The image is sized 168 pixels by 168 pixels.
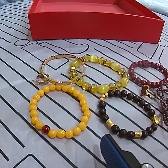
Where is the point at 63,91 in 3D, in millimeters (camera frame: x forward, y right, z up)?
(170, -22, -8)

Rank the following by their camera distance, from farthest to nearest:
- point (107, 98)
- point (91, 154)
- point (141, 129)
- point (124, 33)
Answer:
1. point (124, 33)
2. point (107, 98)
3. point (141, 129)
4. point (91, 154)

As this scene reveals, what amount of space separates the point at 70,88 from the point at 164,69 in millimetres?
153

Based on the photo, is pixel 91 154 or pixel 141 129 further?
pixel 141 129

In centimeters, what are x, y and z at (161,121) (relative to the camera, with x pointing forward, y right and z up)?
(15.7, 9.1, -3.9)

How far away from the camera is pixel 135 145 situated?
5.29 inches

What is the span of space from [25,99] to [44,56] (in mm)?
78

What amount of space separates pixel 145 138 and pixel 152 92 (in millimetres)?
67

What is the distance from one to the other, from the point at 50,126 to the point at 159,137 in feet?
0.379

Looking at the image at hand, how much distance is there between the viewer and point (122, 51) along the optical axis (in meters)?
0.239

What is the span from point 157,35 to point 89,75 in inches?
6.84

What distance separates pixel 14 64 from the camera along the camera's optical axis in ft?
0.636

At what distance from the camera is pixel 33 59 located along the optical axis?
0.670ft

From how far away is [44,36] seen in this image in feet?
0.783

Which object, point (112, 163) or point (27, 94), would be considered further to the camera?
point (27, 94)

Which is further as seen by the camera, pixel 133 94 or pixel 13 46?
pixel 13 46

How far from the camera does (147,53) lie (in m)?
0.248

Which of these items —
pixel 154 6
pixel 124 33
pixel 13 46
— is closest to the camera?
pixel 13 46

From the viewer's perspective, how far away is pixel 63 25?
9.03 inches

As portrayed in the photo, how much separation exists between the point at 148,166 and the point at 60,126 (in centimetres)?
8.9

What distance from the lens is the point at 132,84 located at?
0.193 meters

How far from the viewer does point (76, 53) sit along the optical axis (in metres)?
0.223

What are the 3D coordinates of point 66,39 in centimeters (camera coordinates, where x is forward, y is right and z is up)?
(25.0, -2.7, 7.5)
